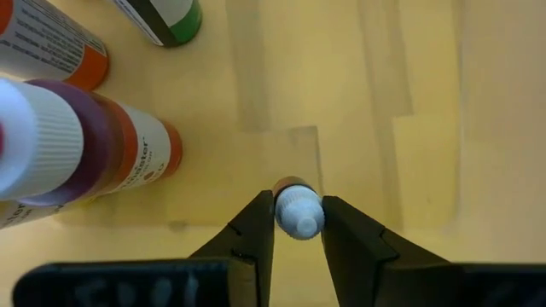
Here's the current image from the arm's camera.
To move the white cap at x=40, y=127 away from the middle of the image, do I slide it right or left? -> left
If objects in the photo were listed from top to bottom, which of the small bottle at x=49, y=49 or the white cap at x=40, y=127 would come earlier? -> the small bottle
